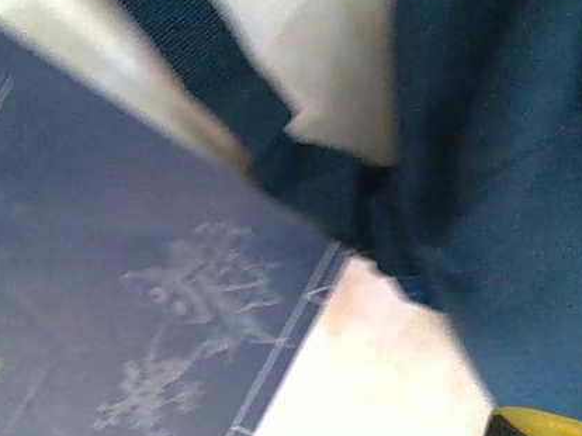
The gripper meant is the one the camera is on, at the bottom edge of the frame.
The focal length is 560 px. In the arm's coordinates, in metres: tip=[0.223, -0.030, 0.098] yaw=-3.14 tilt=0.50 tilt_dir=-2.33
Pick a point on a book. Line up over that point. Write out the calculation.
Book: at (73, 367)
Going straight down, the gripper lands at: (144, 320)
Gap right in the image ≈ -0.020 m
Gap up in the image ≈ -0.012 m
Image right, in the arm's axes = (cos(yaw), sin(yaw)) = (cos(-3.14), sin(-3.14)) = (-1.000, -0.002)
Image up, in the arm's axes = (-sin(yaw), cos(yaw)) = (0.002, -1.000)
Move = gap right × image right + gap up × image up = -0.020 × (-1.000, -0.002) + (-0.012) × (0.002, -1.000) = (0.020, 0.012) m
Goal = tip + move = (0.223, -0.030) + (0.020, 0.012) = (0.243, -0.018) m
Distance to move = √(0.020² + 0.012²) = 0.023 m
Lined up to begin with (within 0.02 m)? 0.023 ≥ 0.02, so no
